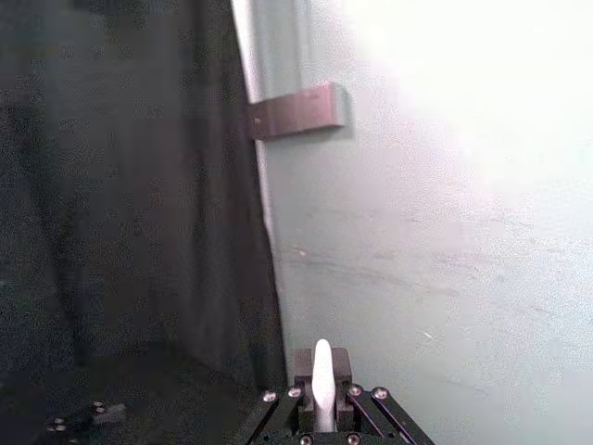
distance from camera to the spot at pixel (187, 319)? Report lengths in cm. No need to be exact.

95 cm

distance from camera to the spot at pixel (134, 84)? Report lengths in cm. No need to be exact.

81 cm

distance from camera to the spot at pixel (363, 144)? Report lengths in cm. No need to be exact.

77 cm

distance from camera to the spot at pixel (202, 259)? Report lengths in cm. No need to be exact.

94 cm

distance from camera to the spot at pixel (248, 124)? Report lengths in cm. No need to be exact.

92 cm

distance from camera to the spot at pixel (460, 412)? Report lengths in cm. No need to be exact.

73 cm

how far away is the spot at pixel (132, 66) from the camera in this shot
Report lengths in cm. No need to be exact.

81 cm

